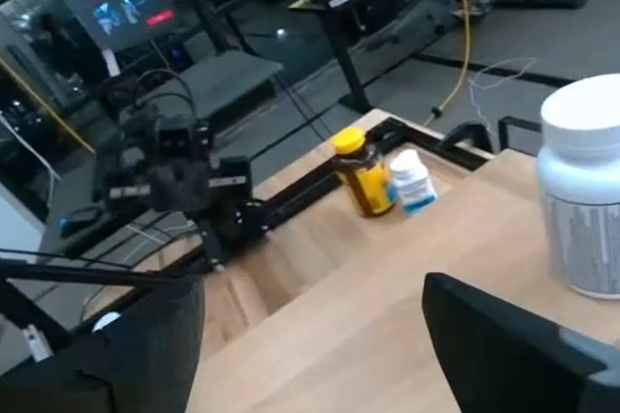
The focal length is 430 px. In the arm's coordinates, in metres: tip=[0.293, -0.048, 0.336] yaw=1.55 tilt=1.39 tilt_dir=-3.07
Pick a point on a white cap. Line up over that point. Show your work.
White cap: pixel (603, 112)
Spot straight below the gripper: below the picture
Offset right in the picture ≈ 0.136 m
Offset up in the picture ≈ 0.124 m
Picture right, in the arm's axes = (cos(yaw), sin(yaw)) = (cos(1.55), sin(1.55)) = (0.021, 1.000)
Picture up, in the arm's axes = (-sin(yaw), cos(yaw)) = (-1.000, 0.021)
Move = offset right × picture right + offset up × picture up = 0.136 × (0.021, 1.000) + 0.124 × (-1.000, 0.021) = (-0.121, 0.139) m
Goal = tip + move = (0.293, -0.048) + (-0.121, 0.139) = (0.172, 0.091) m
Length of the move = √((-0.121)² + 0.139²) = 0.184 m
Lined up to begin with (within 0.02 m)? 0.184 ≥ 0.02, so no
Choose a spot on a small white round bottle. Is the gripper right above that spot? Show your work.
Small white round bottle: pixel (608, 158)
Spot straight below the gripper: below the picture
Offset right in the picture ≈ 0.132 m
Offset up in the picture ≈ 0.114 m
Picture right, in the arm's axes = (cos(yaw), sin(yaw)) = (cos(1.55), sin(1.55)) = (0.021, 1.000)
Picture up, in the arm's axes = (-sin(yaw), cos(yaw)) = (-1.000, 0.021)
Move = offset right × picture right + offset up × picture up = 0.132 × (0.021, 1.000) + 0.114 × (-1.000, 0.021) = (-0.111, 0.134) m
Goal = tip + move = (0.293, -0.048) + (-0.111, 0.134) = (0.182, 0.086) m
Length of the move = √((-0.111)² + 0.134²) = 0.174 m
Lined up (within 0.02 m)? 0.174 ≥ 0.02, so no
